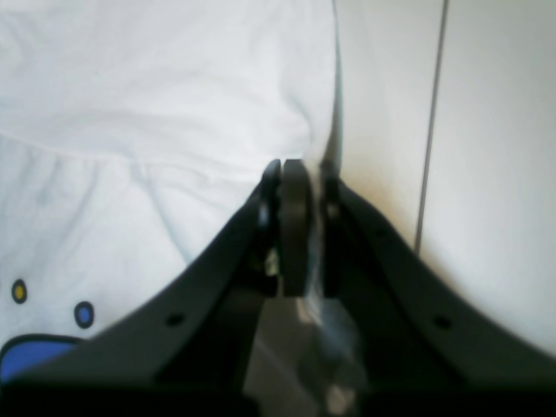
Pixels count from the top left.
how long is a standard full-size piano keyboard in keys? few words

88 keys

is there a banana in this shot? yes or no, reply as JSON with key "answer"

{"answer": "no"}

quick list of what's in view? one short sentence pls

There's a white cloth with a blue print, black gripper fingers and a pale surface with a dark line across it.

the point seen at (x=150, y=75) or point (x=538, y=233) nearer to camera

Point (x=538, y=233)

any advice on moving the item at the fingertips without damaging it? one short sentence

Pinch it firmly but lift slowly so the soft fabric doesn't stretch or snag.

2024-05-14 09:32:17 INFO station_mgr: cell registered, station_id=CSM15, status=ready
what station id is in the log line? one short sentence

The station id is CSM15.

